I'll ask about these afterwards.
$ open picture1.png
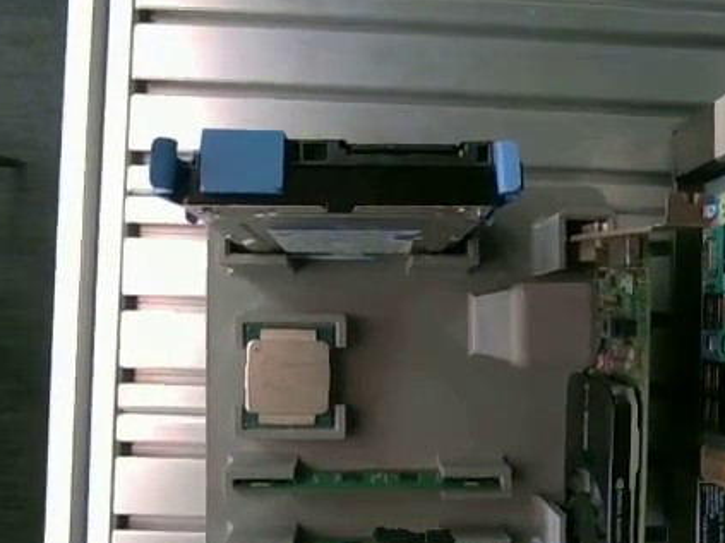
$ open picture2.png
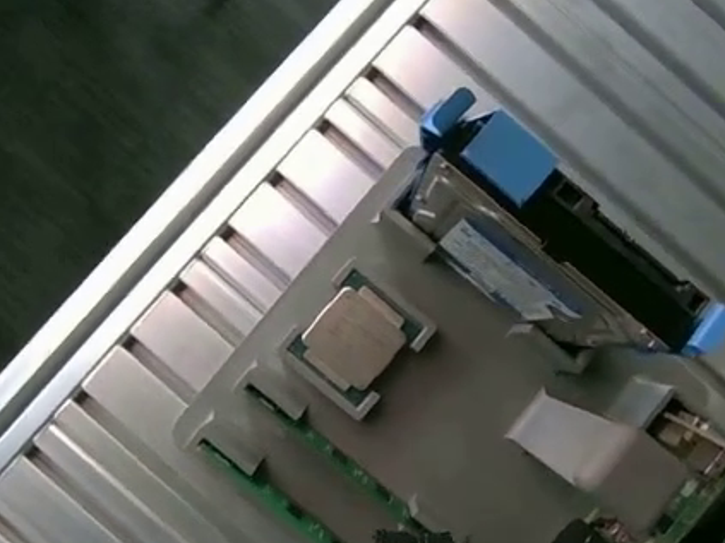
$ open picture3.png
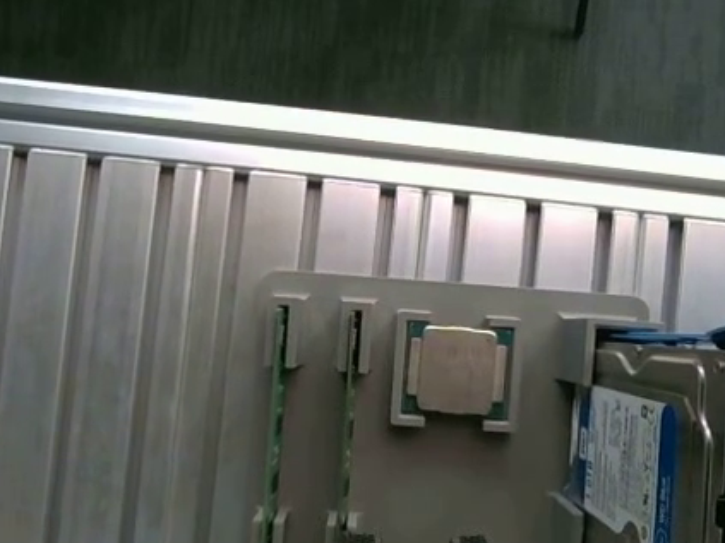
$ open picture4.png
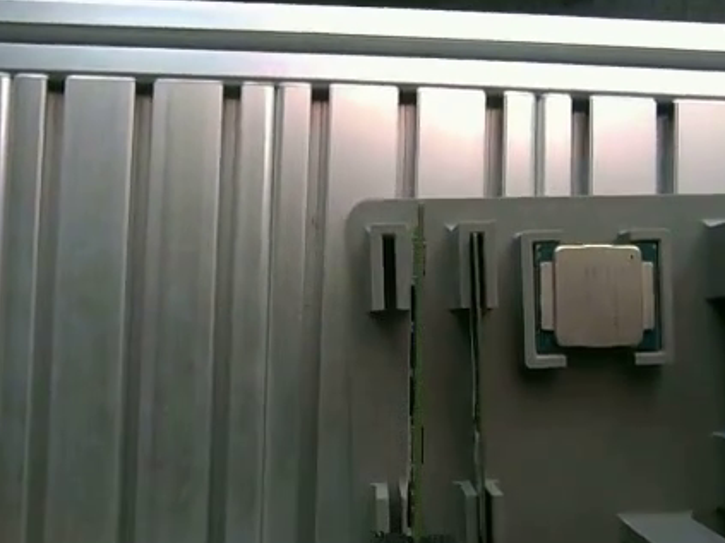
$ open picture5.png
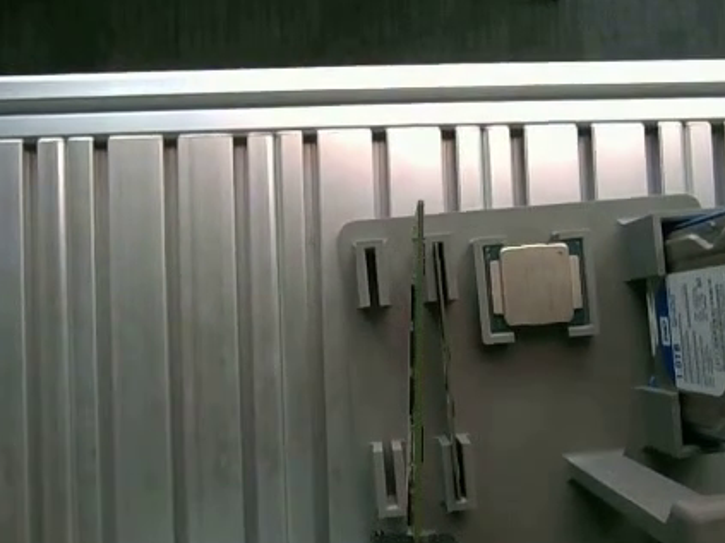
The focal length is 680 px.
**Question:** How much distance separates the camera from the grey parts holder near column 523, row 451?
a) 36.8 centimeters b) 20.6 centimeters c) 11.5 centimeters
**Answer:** a)

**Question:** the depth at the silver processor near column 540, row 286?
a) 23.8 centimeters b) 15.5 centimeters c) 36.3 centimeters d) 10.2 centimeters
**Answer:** c)

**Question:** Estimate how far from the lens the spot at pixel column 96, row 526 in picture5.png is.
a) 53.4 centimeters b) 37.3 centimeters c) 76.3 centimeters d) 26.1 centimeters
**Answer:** b)

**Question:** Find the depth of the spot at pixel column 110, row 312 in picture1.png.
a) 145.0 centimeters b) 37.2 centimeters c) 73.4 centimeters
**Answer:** b)

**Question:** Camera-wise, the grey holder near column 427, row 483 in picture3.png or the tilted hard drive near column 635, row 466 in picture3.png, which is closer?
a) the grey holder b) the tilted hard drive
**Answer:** b)

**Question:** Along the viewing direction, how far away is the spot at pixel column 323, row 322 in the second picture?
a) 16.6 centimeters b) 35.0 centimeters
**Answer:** b)

